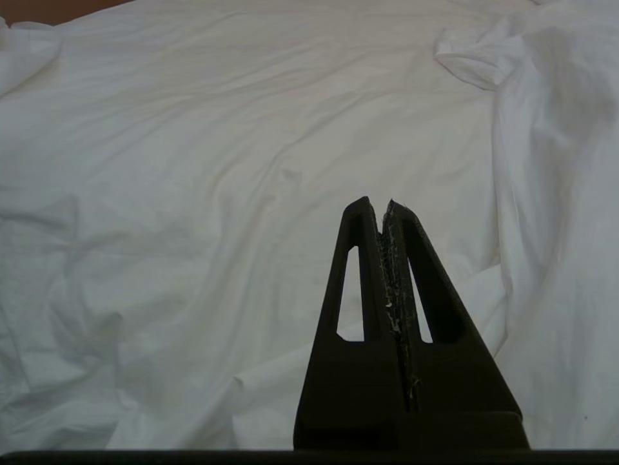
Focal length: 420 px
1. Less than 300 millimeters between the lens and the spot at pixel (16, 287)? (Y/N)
N
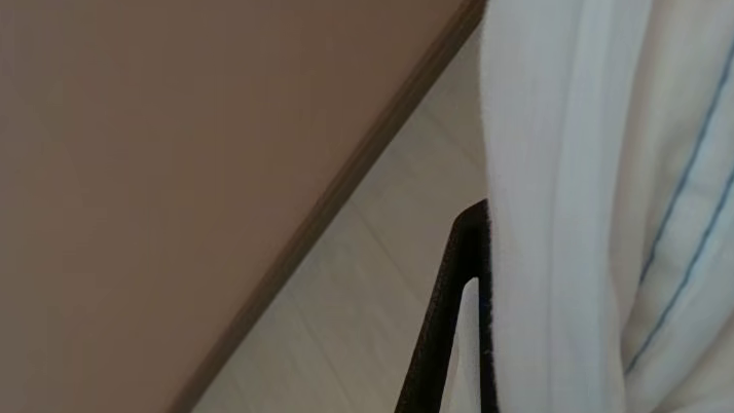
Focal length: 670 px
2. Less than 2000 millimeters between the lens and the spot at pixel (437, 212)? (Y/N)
Y
